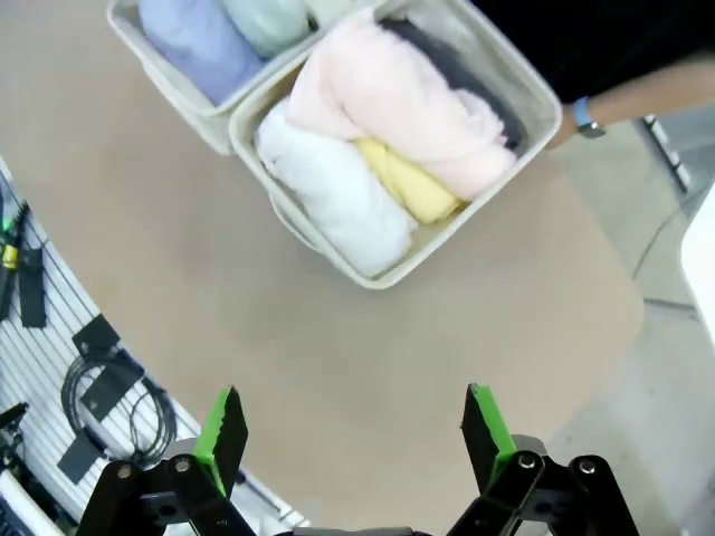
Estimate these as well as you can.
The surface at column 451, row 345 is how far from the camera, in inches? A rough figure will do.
20 inches
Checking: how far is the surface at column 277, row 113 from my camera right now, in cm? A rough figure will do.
38 centimetres
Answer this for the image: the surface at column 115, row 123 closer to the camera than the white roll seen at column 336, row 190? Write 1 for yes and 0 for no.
0
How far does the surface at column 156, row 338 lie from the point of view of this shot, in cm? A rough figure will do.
48 centimetres
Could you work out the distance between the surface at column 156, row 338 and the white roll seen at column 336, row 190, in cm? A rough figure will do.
30 centimetres
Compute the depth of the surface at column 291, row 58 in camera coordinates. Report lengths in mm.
353 millimetres
